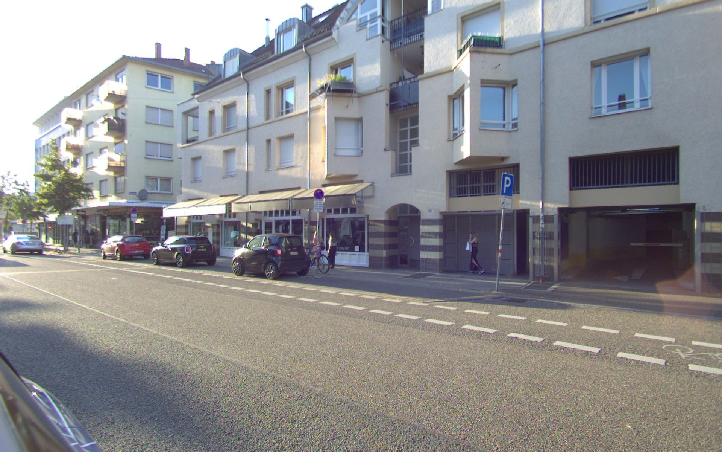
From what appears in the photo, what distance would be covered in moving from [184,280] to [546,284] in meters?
11.5

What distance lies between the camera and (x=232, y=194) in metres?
22.5

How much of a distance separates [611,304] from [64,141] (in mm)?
55511

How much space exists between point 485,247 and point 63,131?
51.2 meters

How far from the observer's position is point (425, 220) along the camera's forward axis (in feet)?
47.4

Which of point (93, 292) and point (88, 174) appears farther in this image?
point (88, 174)

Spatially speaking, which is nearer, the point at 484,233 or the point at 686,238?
the point at 484,233

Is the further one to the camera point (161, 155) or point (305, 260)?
point (161, 155)

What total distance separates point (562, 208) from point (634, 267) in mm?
6611

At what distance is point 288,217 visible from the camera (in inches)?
777

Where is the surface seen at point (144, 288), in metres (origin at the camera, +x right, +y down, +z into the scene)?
(-5.75, 1.68, 10.21)

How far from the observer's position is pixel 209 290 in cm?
1020

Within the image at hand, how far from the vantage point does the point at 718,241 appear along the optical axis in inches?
368

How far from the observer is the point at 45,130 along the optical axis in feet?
166

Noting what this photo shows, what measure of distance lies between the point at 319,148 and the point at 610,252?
15721mm

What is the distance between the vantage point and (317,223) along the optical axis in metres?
18.1

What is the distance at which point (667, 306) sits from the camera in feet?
26.5

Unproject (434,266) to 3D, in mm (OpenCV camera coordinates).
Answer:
(2993, 1521, 14180)

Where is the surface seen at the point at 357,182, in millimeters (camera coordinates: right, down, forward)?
(66, -1865, 16859)

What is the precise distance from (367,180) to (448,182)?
3683 millimetres

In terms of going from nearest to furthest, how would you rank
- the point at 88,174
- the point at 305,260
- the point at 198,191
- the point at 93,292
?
1. the point at 93,292
2. the point at 305,260
3. the point at 198,191
4. the point at 88,174

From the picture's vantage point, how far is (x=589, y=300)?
29.2 feet

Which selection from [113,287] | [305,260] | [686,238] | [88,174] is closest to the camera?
[113,287]
